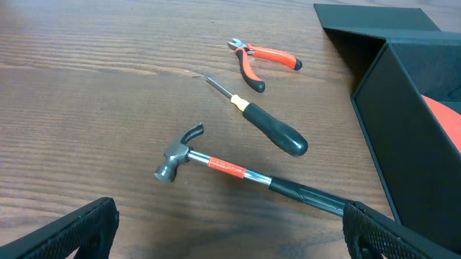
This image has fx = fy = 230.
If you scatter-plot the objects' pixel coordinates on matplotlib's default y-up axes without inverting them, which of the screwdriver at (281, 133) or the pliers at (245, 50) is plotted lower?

The pliers.

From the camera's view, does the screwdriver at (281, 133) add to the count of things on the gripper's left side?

No.

